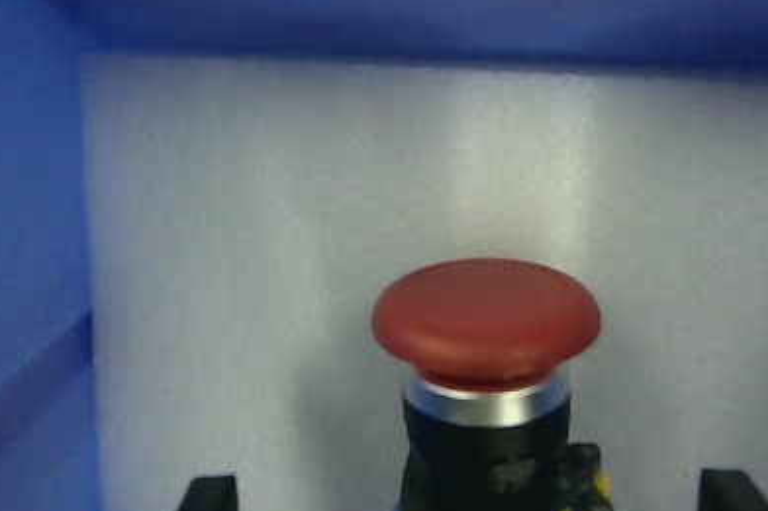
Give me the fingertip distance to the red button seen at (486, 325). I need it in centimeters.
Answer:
3.7 centimeters
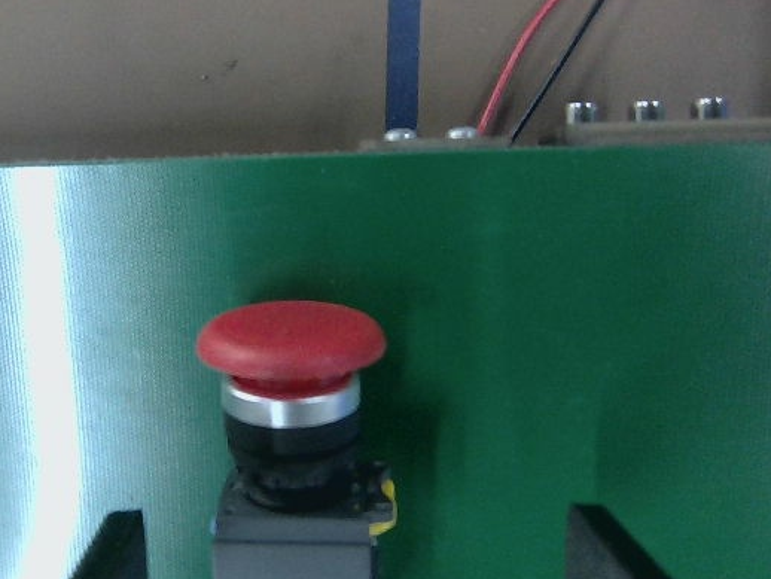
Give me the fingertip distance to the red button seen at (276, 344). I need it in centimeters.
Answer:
5.1 centimeters
